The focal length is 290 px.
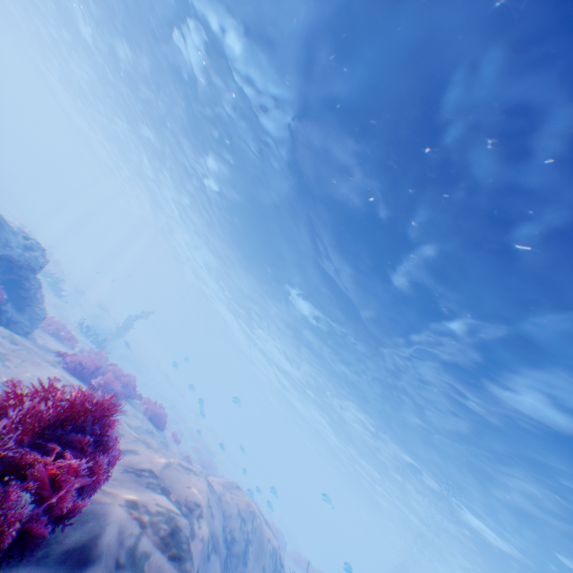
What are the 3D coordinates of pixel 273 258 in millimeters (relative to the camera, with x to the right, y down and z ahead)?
(-930, -2021, 20531)

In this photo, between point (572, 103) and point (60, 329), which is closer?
point (572, 103)

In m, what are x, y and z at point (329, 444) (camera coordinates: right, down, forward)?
(6.80, 24.73, 44.84)

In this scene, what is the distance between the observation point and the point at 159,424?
1218 cm

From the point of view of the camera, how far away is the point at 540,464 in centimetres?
1223

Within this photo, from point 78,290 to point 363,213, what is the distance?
30041mm

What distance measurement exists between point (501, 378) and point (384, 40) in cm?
1208

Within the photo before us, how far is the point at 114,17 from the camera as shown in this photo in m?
17.7

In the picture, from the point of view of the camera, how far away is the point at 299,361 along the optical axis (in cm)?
3077

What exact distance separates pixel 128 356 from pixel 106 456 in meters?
34.9

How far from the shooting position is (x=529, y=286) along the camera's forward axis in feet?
27.3

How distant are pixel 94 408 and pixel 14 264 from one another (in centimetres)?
1062

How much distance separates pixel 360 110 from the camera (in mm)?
9117

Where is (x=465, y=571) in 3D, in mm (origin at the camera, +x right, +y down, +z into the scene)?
(18499, 29533, 29672)

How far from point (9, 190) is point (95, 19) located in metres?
23.6

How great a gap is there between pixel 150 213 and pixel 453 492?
163 ft

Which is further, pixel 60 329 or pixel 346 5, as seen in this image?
pixel 60 329

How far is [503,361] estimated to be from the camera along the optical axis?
34.7 feet

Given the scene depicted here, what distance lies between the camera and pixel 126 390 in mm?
11648

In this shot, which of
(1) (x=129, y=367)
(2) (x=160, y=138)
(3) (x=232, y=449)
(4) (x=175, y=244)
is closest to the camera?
(2) (x=160, y=138)

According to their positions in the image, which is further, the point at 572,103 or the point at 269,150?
the point at 269,150

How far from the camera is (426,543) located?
35.1 meters

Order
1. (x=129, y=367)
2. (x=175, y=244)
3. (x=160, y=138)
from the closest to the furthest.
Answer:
(x=160, y=138)
(x=129, y=367)
(x=175, y=244)
